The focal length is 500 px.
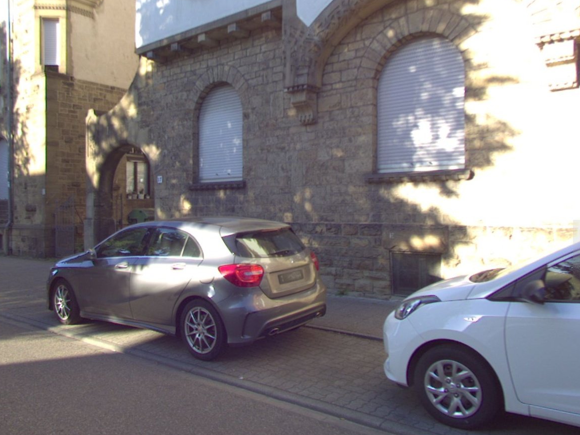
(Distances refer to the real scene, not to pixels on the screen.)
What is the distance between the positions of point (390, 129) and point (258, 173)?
2588 mm

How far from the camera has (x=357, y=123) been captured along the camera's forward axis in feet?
27.1

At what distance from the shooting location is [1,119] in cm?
1573

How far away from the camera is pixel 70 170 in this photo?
14832 millimetres

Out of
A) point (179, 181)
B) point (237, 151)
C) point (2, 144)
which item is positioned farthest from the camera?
point (2, 144)

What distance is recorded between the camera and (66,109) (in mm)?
14713

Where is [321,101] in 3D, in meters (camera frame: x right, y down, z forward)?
(0.53, -1.92, 8.58)

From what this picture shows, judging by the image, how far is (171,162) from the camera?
10879 millimetres

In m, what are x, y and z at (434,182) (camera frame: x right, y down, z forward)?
(2.08, -0.50, 7.55)

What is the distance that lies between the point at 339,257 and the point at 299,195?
1335 mm

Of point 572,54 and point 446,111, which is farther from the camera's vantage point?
point 446,111

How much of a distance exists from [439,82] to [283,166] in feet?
9.63

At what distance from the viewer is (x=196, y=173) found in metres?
10.6

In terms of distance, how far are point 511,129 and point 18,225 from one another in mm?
14071

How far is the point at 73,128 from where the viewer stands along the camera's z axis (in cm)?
1488

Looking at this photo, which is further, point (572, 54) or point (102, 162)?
point (102, 162)

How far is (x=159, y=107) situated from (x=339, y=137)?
15.4 feet

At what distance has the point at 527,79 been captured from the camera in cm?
684

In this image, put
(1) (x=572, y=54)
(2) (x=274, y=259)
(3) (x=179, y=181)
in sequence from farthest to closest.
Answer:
1. (3) (x=179, y=181)
2. (1) (x=572, y=54)
3. (2) (x=274, y=259)

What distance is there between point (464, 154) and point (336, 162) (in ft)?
6.43

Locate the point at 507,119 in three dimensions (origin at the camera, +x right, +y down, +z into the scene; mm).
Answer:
(2857, -1271, 6953)

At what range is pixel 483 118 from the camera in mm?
7138

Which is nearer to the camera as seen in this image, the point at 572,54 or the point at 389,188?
the point at 572,54
